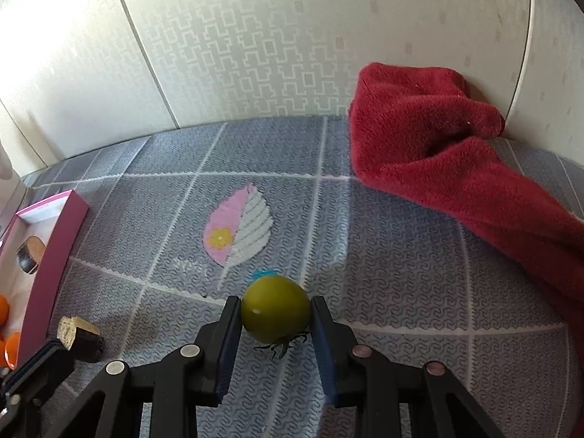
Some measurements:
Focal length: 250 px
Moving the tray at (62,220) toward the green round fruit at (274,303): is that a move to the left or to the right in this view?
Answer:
right
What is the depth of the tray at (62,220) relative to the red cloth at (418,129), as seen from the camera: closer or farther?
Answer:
farther
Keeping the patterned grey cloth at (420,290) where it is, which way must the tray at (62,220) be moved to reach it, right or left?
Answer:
right
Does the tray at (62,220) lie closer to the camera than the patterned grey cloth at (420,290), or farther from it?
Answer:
farther
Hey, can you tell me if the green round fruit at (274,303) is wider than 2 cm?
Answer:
yes
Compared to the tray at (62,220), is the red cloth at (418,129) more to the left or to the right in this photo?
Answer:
right
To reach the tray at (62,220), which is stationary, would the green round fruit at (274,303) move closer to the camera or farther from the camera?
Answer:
farther
